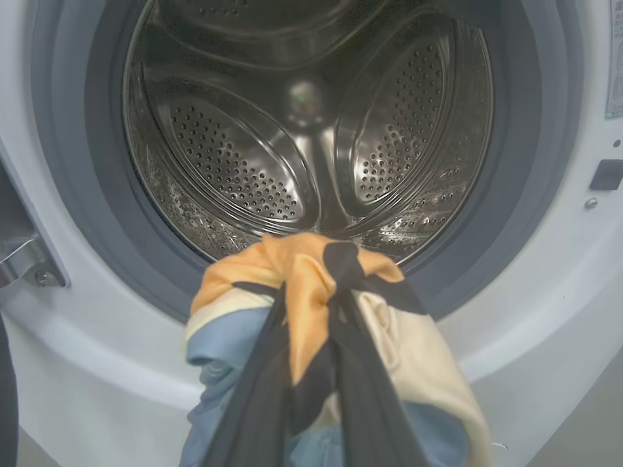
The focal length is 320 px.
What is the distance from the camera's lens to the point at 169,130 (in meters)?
0.51

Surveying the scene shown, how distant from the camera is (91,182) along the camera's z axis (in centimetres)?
19.0

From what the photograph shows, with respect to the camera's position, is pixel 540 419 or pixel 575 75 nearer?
pixel 575 75

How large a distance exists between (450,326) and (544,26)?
0.746 ft

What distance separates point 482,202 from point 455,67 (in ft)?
1.09

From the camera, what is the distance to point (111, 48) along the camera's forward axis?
181mm

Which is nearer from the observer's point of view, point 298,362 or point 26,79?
point 298,362

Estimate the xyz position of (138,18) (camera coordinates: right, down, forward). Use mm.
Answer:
(-112, -139, 200)

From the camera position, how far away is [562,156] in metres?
0.20

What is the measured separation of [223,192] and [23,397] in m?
0.37

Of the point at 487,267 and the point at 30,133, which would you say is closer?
the point at 30,133

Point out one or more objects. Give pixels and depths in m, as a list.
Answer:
- perforated steel drum (245, 163): 0.542 m
- clothes (297, 266): 0.086 m

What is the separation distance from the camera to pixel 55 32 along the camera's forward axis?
14.4 cm

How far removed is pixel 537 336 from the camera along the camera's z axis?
10.55 inches

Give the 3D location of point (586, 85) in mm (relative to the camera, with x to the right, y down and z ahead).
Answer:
(162, -87, 176)

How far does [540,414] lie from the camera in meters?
0.34

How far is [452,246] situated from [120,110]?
28.4 centimetres

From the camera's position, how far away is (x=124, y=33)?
19.3 cm
